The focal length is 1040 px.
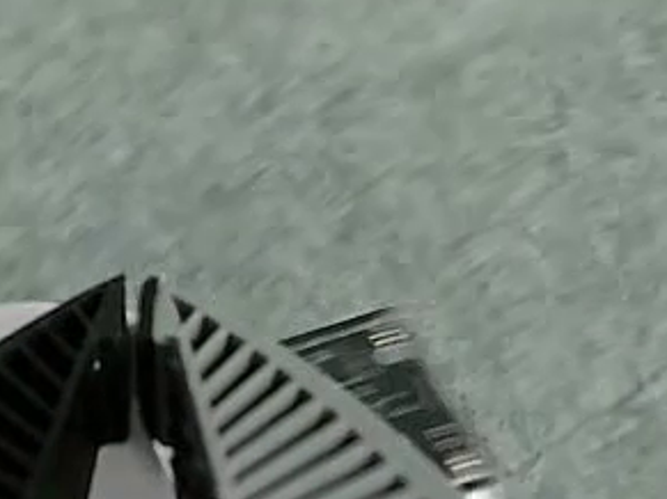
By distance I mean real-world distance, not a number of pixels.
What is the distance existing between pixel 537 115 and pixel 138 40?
0.483 ft

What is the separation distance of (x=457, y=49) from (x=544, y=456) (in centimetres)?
15.0

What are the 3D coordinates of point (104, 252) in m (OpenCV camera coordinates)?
(-0.073, 0.002, 0.329)

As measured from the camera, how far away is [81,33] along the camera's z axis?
0.361 meters

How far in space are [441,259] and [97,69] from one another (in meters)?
0.135

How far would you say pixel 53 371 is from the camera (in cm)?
11.5

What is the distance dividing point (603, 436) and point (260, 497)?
273mm

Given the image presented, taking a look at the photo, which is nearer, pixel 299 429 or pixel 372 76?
pixel 299 429

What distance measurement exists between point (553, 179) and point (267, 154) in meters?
0.101

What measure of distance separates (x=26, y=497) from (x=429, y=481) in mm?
35

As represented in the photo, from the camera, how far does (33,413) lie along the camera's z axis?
0.105m

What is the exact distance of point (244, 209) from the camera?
34.9 cm

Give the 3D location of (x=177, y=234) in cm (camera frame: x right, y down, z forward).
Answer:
(-5.0, -0.4, 33.9)

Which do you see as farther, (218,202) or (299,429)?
(218,202)

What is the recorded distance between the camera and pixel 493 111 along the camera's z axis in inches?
15.34

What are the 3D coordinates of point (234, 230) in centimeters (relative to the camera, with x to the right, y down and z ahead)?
(-3.2, -0.6, 34.5)

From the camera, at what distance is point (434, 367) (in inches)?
13.51

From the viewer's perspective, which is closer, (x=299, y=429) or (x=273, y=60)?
(x=299, y=429)

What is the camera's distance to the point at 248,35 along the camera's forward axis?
0.378 m

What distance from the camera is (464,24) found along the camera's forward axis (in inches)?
15.87

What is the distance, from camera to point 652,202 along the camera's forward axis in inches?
15.33
